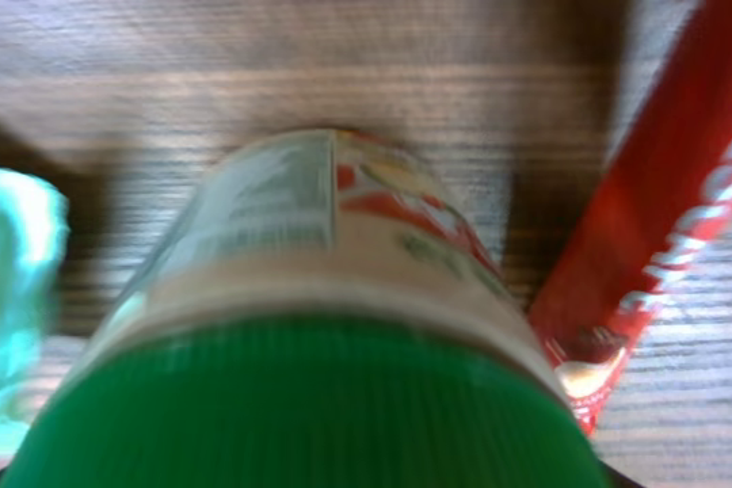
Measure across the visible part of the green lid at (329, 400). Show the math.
Physical span ≈ 6.3 cm
Opposite edges: (53, 400), (553, 400)
Span in pixels = 553 - 53 = 500 px
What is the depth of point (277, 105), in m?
0.090
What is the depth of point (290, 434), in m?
0.042
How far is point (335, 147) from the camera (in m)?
0.084
